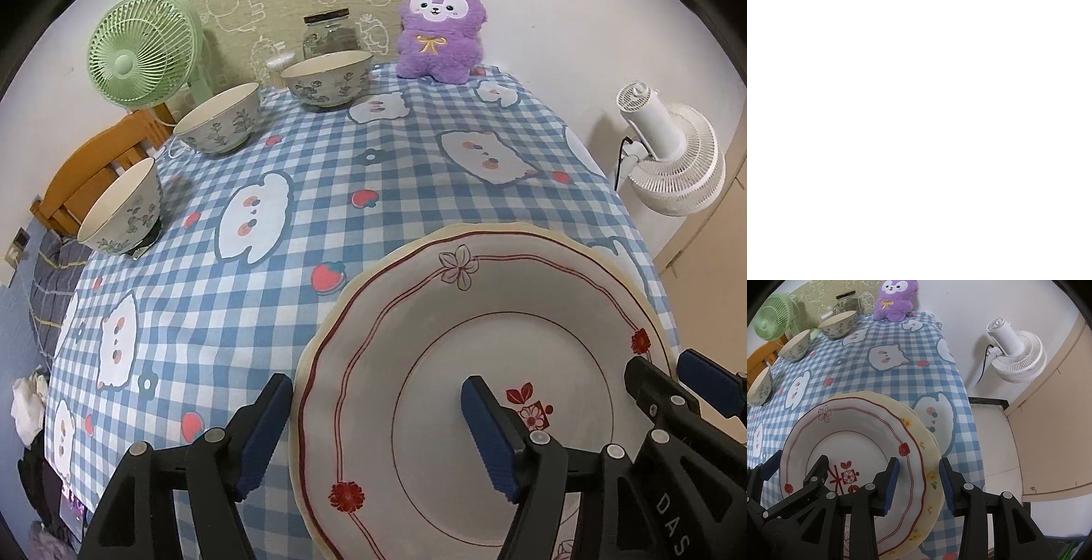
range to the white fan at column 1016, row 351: 0.35 m
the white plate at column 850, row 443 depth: 0.12 m
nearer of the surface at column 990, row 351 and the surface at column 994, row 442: the surface at column 990, row 351
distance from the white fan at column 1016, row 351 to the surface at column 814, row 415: 0.62 m
